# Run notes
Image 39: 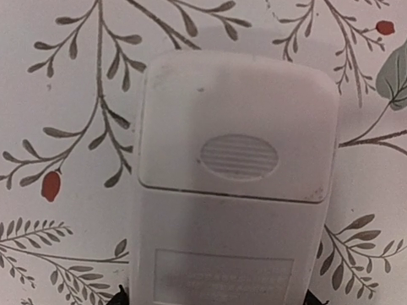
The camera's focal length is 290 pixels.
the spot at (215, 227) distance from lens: 7.1cm.
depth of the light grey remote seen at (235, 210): 7.0cm.
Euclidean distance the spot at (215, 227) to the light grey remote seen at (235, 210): 0.7cm.
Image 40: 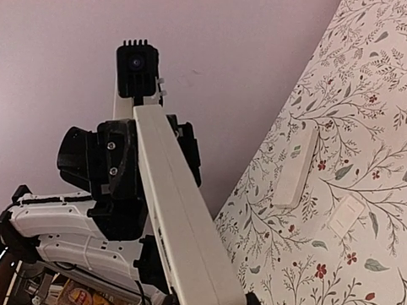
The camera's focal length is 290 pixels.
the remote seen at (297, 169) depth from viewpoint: 43.5cm.
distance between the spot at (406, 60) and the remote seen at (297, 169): 23.7cm.
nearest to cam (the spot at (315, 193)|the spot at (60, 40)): The spot at (315, 193).
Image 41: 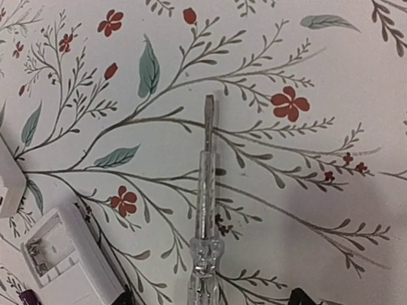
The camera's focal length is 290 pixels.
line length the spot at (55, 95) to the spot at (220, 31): 10.4cm.
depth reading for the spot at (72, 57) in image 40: 56.8cm.
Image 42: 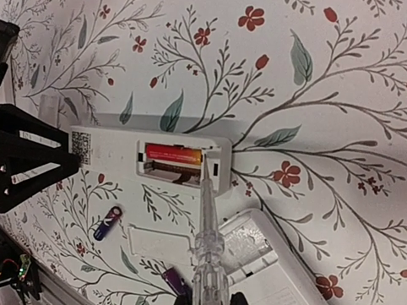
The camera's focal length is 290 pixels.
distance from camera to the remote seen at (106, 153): 20.7cm.
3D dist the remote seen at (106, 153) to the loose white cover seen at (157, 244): 8.0cm.
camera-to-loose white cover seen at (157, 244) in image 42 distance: 21.5cm.
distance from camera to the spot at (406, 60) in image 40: 32.3cm.
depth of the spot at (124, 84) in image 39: 8.5cm.
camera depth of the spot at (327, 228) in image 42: 14.8cm.
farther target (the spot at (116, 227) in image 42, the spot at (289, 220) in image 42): The spot at (116, 227) in image 42.
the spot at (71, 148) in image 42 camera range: 23.1cm.
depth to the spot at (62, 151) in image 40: 29.9cm.
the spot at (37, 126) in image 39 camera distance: 8.6cm.
